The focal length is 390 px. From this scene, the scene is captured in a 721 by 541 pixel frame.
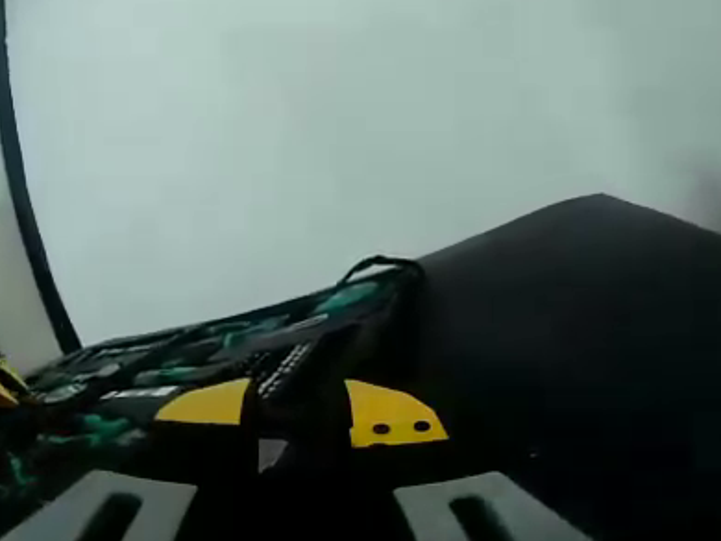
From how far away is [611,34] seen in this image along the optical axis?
0.399 m

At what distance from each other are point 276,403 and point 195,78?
0.624m

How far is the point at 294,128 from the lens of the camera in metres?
0.567

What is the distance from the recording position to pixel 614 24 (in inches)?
15.43

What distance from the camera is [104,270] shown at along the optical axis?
78.2 centimetres

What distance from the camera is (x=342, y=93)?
0.532m

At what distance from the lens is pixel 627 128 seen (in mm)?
438

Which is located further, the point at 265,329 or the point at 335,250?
the point at 335,250

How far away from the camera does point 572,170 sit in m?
0.482

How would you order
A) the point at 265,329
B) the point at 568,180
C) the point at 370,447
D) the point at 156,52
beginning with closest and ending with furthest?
1. the point at 370,447
2. the point at 265,329
3. the point at 568,180
4. the point at 156,52

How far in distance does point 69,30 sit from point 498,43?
0.979 m

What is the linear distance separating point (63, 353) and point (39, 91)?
29.89 inches

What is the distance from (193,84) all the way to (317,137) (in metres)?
0.264

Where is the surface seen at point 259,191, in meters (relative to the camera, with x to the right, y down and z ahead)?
(-0.165, -0.129, 0.614)

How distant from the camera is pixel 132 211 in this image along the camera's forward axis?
0.705 metres

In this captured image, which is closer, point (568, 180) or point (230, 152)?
point (568, 180)

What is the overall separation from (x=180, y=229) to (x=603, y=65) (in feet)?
2.535

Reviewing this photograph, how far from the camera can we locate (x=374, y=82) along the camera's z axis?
516 mm

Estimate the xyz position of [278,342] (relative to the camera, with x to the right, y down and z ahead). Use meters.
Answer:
(-0.063, 0.058, 0.302)

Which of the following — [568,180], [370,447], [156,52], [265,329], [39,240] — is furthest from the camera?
[39,240]

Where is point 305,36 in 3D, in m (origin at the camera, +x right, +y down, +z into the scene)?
(-0.076, -0.358, 0.516)

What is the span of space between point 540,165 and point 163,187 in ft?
2.149

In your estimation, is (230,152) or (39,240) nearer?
(230,152)
